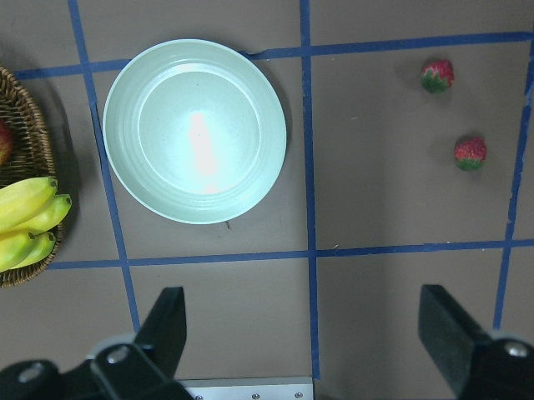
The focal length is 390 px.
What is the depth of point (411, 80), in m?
0.418
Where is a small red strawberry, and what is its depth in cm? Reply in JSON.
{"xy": [436, 74], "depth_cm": 38.9}
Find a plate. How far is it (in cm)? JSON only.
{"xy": [195, 122], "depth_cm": 43.1}
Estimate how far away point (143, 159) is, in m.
0.442
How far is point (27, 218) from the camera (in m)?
0.382
